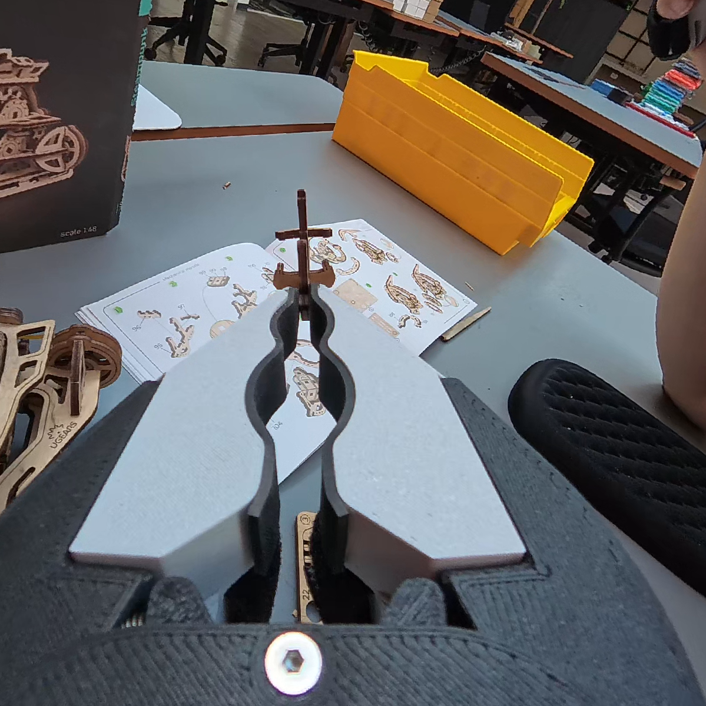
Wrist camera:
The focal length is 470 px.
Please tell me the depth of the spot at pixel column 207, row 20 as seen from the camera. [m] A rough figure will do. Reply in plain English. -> The camera is separated from the spot at pixel column 207, row 20 by 2.12 meters.
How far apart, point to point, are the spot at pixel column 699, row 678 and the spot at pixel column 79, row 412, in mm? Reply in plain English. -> Going straight from the spot at pixel column 699, row 678 to the spot at pixel column 79, row 412 covers 319 millimeters.
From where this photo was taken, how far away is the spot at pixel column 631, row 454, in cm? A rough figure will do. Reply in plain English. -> From where the picture was taken, the spot at pixel column 631, row 454 is about 35 centimeters away.
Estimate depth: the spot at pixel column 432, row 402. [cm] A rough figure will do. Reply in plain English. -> Looking through the camera, the spot at pixel column 432, row 402 is about 9 centimeters away.
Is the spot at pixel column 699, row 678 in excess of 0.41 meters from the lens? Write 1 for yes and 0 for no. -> 0
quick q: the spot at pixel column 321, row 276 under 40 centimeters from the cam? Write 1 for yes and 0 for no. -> 1
